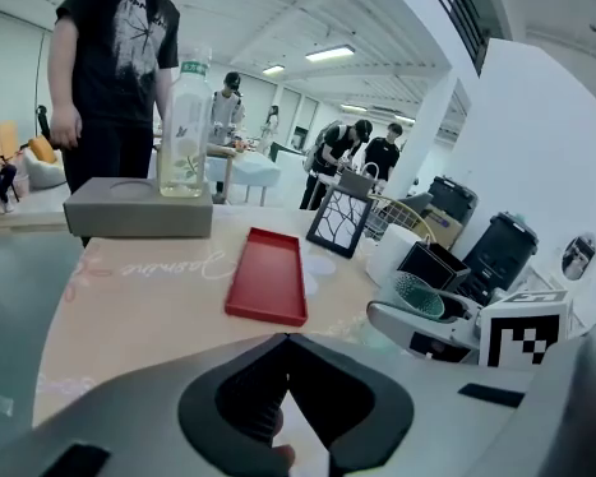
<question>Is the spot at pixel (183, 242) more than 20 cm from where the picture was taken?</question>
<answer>Yep</answer>
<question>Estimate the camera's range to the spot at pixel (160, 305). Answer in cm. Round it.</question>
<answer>Maybe 19 cm.</answer>
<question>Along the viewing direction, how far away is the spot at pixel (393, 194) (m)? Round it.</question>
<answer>It's 2.30 m away.</answer>
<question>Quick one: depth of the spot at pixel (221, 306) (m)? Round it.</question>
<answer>That's 0.22 m.</answer>
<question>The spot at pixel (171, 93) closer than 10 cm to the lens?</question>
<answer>Nope</answer>
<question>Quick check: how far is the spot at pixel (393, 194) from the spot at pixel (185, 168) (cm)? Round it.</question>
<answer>Roughly 251 cm in a straight line.</answer>
